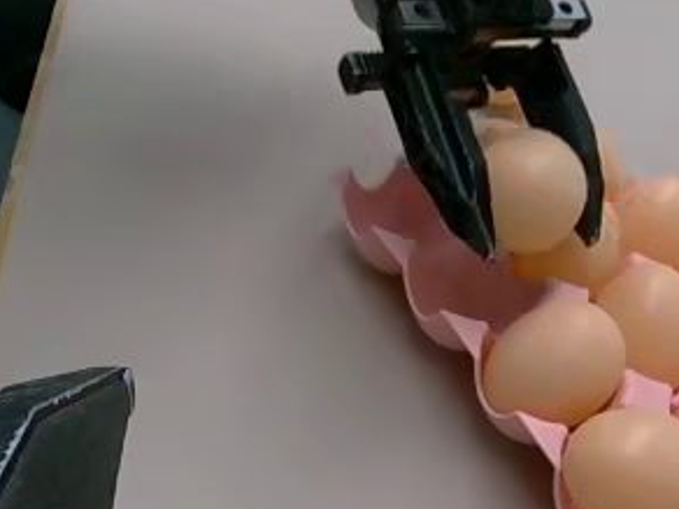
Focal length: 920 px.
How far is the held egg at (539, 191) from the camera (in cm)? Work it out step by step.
True size ≈ 4.1 cm
Endpoints: (532, 127), (546, 250)
Size in pixels = √((546 − 532)² + (250 − 127)²) = 124 px
Depth = focal length × true size ÷ size in pixels = 920 × 4.1 ÷ 124 = 30.4 cm
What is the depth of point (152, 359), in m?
0.304
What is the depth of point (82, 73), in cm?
40.0
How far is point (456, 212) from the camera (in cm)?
29.9
